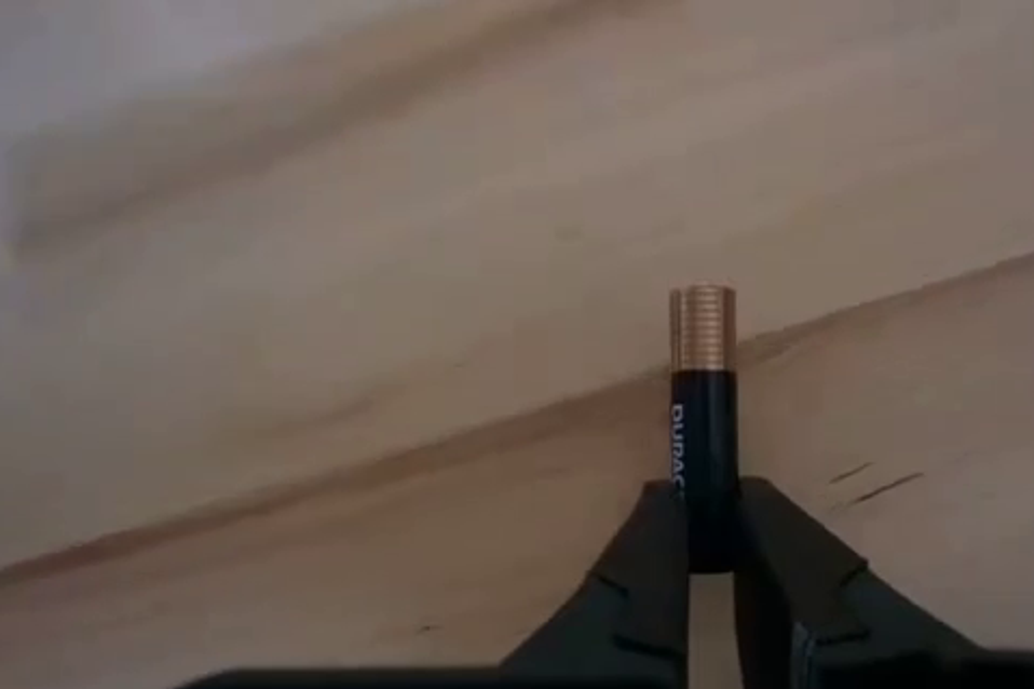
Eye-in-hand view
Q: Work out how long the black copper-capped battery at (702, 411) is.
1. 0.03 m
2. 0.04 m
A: 2
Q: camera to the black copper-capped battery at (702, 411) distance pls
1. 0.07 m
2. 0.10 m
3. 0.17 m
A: 2
